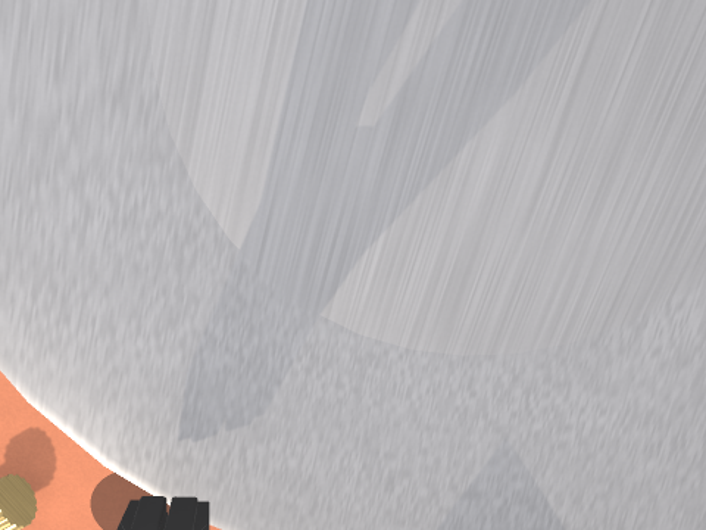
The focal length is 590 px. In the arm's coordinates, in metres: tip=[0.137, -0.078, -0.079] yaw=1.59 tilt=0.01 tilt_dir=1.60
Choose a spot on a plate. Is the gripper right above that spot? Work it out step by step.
Plate: at (341, 243)
Going straight down, the gripper lands at: (178, 485)
Error right in the picture ≈ 0.037 m
Error up in the picture ≈ 0.057 m
Picture right, in the arm's axes = (cos(yaw), sin(yaw)) = (cos(1.59), sin(1.59)) = (-0.019, 1.000)
Picture up, in the arm's axes = (-sin(yaw), cos(yaw)) = (-1.000, -0.019)
Move = error right × picture right + error up × picture up = 0.037 × (-0.019, 1.000) + 0.057 × (-1.000, -0.019) = (-0.058, 0.036) m
Goal = tip + move = (0.137, -0.078) + (-0.058, 0.036) = (0.079, -0.042) m
Length of the move = √((-0.058)² + 0.036²) = 0.068 m
Lined up (within 0.02 m)? 0.068 ≥ 0.02, so no
